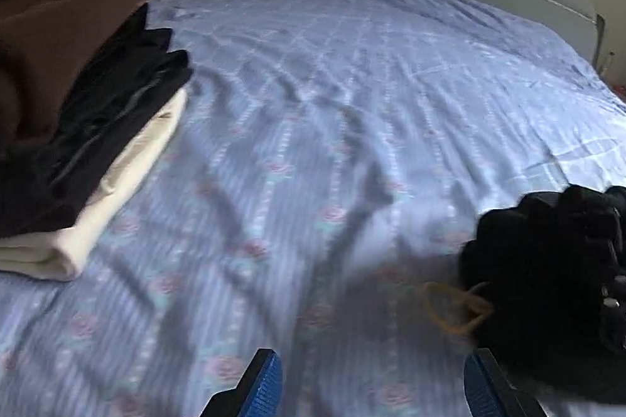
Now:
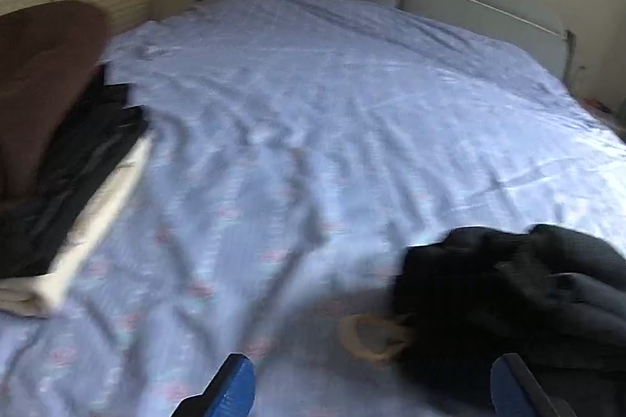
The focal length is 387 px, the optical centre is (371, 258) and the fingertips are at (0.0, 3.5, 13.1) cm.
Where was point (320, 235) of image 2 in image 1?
[384, 194]
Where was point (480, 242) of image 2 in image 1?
[560, 204]
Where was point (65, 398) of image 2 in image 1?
[87, 374]
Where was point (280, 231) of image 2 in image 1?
[338, 188]
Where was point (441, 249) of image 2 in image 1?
[518, 213]
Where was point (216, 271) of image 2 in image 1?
[268, 229]
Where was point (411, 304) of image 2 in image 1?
[487, 272]
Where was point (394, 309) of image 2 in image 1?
[466, 278]
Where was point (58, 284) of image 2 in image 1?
[81, 240]
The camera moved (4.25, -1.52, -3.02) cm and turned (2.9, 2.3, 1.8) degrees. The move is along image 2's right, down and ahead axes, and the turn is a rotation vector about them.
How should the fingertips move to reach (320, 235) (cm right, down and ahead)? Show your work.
Match in image 1: (384, 194)
Lens distortion: small
With the camera's turn undone = (384, 194) rotated by (-2.9, -2.3, -1.8) degrees = (367, 214)
Parallax in x = 367 − 320 = 47 px
Pixels from centre = 367 − 371 = -4 px
Depth = (focal length × move right − pixels from centre × move ahead) ÷ parallax = (387 × 4.25 − (-4) × (-3.02)) ÷ 47 = (1644.75 − 12.08) ÷ 47 = 1632.67 ÷ 47 = 34.7 cm
Right of the camera = (x − centre x) × depth ÷ focal length = (320 − 371) × 34.7 ÷ 387 = -4.6 cm
Down from the camera = (y − centre y) × depth ÷ focal length = (235 − 258) × 34.7 ÷ 387 = -2.1 cm
Offset = (right, down, depth) − fingertips = (-4.6, -2.1, 34.7) − (0.0, 3.5, 13.1) = (-4.6, -5.6, 21.6) cm
Is that point where the fingertips would close? no
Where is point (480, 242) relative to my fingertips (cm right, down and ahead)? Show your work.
Match in image 1: (560, 204)
Lens distortion: too large to triangulate
Estimated depth ≈ 28.1 cm
Right of the camera ≈ 8.2 cm
Down from the camera ≈ -1.2 cm
Offset = (right, down, depth) − fingertips = (8.2, -1.2, 28.1) − (0.0, 3.5, 13.1) = (8.2, -4.7, 15.0) cm
Is that point where the fingertips would close? no
